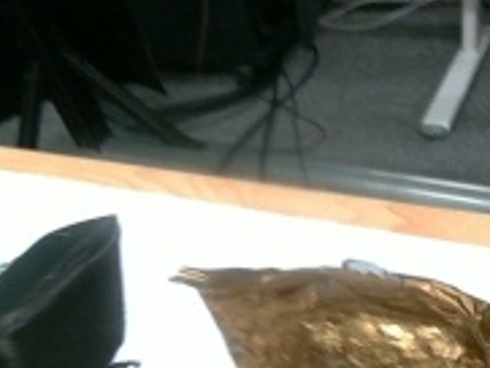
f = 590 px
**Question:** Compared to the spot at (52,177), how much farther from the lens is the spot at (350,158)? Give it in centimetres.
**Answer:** 91.2 centimetres

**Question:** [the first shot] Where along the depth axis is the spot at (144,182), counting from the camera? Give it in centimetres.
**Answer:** 51.4 centimetres

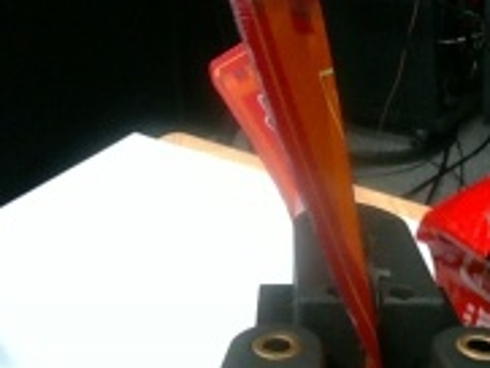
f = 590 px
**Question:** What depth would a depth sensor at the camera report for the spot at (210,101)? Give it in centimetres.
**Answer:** 182.9 centimetres

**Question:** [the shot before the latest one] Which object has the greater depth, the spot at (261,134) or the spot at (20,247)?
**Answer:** The spot at (261,134)

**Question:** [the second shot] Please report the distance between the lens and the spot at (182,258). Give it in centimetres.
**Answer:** 55.5 centimetres

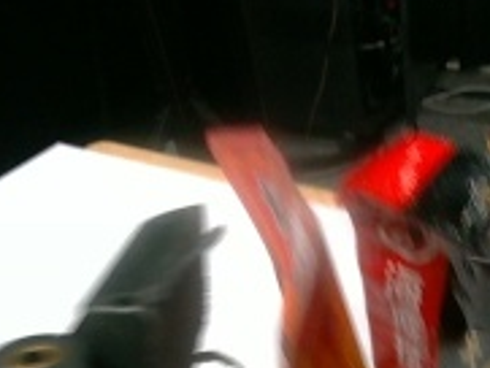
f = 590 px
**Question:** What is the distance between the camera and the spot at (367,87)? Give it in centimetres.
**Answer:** 183.4 centimetres

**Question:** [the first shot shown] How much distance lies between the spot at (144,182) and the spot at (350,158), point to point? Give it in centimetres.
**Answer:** 99.6 centimetres

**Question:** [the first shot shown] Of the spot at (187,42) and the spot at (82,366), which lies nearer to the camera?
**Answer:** The spot at (82,366)

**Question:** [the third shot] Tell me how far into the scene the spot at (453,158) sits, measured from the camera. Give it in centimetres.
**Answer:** 19.7 centimetres

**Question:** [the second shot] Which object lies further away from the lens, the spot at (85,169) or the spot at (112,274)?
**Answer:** The spot at (85,169)

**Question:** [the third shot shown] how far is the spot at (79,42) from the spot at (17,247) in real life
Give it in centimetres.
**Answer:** 112.9 centimetres

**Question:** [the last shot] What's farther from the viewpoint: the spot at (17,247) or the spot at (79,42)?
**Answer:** The spot at (79,42)

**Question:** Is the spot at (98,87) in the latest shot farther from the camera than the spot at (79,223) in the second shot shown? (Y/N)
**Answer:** Y

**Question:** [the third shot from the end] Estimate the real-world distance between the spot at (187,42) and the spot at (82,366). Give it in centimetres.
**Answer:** 156.8 centimetres

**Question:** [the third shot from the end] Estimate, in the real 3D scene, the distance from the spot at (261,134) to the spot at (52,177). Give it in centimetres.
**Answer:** 110.5 centimetres

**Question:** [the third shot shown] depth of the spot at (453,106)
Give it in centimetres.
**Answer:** 203.4 centimetres

